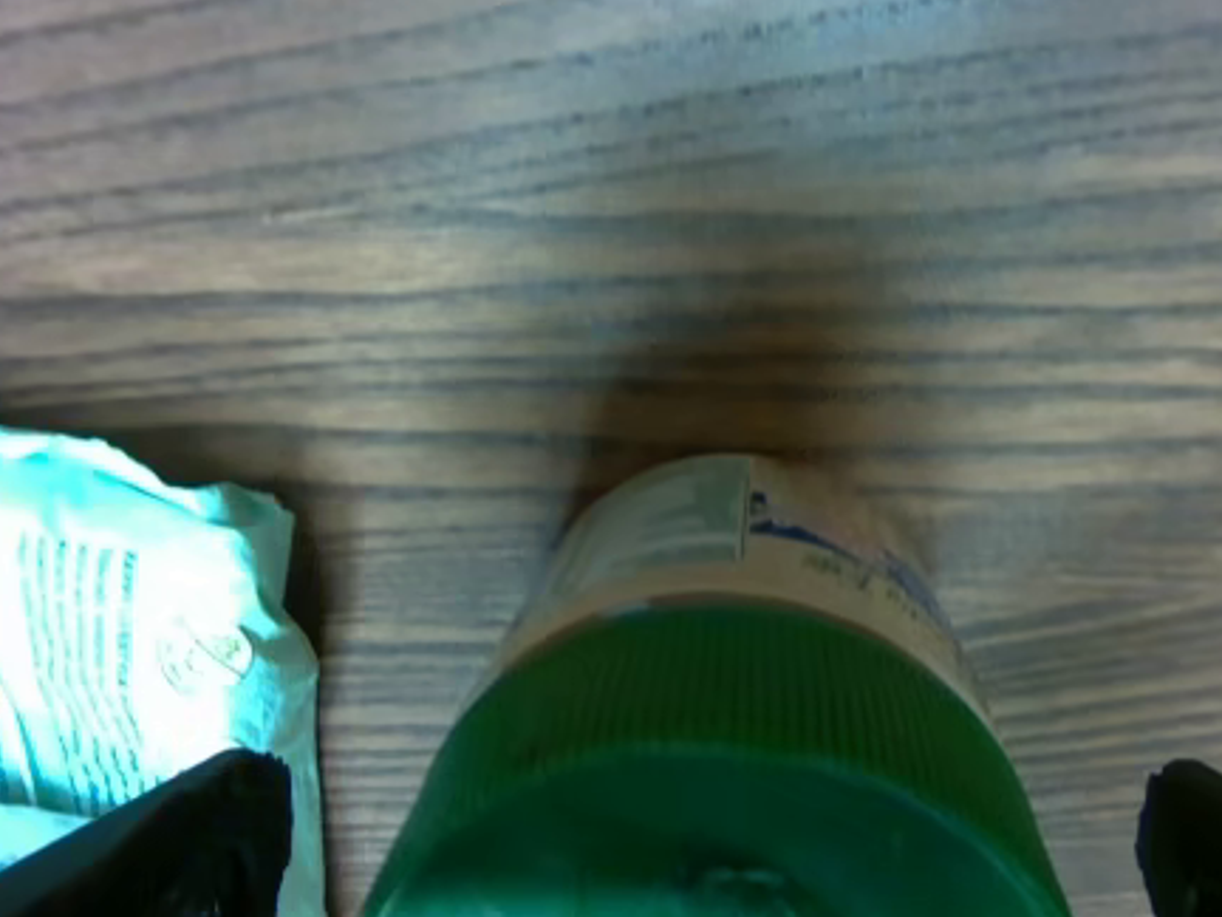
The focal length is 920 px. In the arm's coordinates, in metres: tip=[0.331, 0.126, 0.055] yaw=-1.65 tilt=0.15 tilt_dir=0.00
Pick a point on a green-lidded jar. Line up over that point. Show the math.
Green-lidded jar: pixel (722, 808)
Going straight down, the gripper lands at: (717, 803)
Error right in the picture ~ 0.001 m
Error up in the picture ~ 0.014 m
Picture right, in the arm's axes = (cos(yaw), sin(yaw)) = (cos(-1.65), sin(-1.65)) = (-0.079, -0.997)
Picture up, in the arm's axes = (-sin(yaw), cos(yaw)) = (0.997, -0.079)
Move = error right * picture right + error up * picture up = 0.001 * (-0.079, -0.997) + 0.014 * (0.997, -0.079) = (0.014, -0.002) m
Goal = tip + move = (0.331, 0.126) + (0.014, -0.002) = (0.345, 0.124) m
Length of the move = sqrt(0.014**2 + (-0.002)**2) = 0.014 m
Already lined up (within 0.02 m)? 0.014 < 0.02, so yes
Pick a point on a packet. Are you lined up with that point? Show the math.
Packet: pixel (69, 641)
Going straight down, the gripper lands at: (717, 803)
Error right in the picture ~ -0.094 m
Error up in the picture ~ -0.001 m
Picture right, in the arm's axes = (cos(yaw), sin(yaw)) = (cos(-1.65), sin(-1.65)) = (-0.079, -0.997)
Picture up, in the arm's axes = (-sin(yaw), cos(yaw)) = (0.997, -0.079)
Move = error right * picture right + error up * picture up = -0.094 * (-0.079, -0.997) + (-0.001) * (0.997, -0.079) = (0.006, 0.094) m
Goal = tip + move = (0.331, 0.126) + (0.006, 0.094) = (0.337, 0.220) m
Length of the move = sqrt(0.006**2 + 0.094**2) = 0.094 m
Lined up (within 0.02 m)? 0.094 >= 0.02, so no
